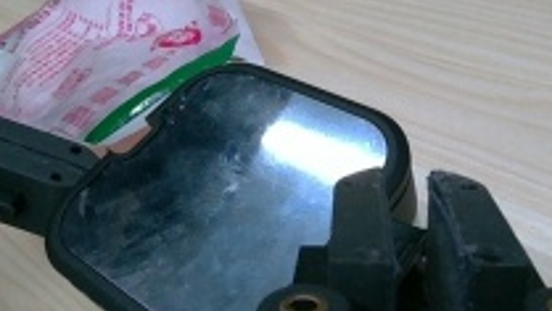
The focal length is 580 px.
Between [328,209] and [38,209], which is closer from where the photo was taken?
[328,209]

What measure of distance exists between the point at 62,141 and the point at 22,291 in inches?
4.88

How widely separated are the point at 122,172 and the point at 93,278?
3.2 cm

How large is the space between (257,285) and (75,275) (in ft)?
0.136

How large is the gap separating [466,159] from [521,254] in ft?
0.546

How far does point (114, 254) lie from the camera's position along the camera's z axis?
118 mm

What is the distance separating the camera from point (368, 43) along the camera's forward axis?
30.1cm

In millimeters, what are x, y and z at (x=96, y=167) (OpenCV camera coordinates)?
(-42, 3, 145)

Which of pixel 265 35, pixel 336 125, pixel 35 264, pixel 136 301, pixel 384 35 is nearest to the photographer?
pixel 136 301

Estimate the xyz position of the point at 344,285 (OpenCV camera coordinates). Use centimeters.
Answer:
(0.9, 1.7, 7.4)

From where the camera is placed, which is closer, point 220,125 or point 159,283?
point 159,283

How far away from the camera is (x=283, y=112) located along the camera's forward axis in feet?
0.453

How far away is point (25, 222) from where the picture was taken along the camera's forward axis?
6.53 inches

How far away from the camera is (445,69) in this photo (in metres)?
0.270

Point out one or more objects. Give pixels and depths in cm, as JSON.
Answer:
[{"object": "container", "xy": [220, 214], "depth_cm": 11.7}]

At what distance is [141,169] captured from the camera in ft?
0.453

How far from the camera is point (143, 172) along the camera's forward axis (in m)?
0.137

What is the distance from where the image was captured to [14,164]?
6.18 inches
